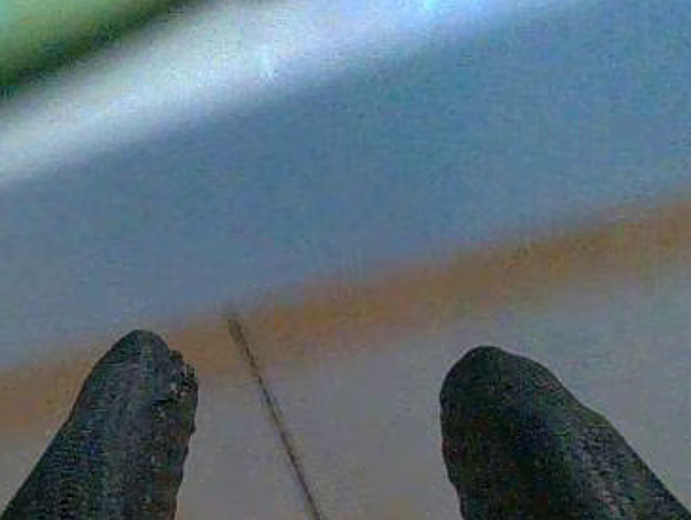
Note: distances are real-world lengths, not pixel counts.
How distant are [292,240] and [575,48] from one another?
0.157 feet

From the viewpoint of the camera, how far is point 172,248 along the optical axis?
0.399 feet

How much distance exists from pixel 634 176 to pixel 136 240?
0.076 m

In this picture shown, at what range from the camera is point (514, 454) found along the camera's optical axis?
0.260 feet

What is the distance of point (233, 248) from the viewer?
122 millimetres

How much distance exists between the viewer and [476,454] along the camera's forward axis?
9.1cm

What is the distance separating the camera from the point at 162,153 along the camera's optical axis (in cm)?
11.6

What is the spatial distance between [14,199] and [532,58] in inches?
3.18

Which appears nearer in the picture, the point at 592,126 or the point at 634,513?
the point at 634,513

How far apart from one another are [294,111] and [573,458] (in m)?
0.063

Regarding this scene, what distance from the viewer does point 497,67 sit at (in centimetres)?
11.1

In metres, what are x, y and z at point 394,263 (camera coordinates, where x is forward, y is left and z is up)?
(0.125, -0.008, -0.001)

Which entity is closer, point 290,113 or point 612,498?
point 612,498

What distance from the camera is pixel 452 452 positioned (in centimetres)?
10.5

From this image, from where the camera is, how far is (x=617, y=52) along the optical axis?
11.0cm

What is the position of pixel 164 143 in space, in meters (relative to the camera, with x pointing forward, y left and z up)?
(0.115, 0.028, 0.018)

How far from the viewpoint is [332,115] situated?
0.373ft

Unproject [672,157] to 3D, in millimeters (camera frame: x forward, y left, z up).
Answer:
(116, -46, 14)

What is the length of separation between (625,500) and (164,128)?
0.265ft

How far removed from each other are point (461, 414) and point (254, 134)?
0.166ft

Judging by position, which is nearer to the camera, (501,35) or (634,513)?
(634,513)
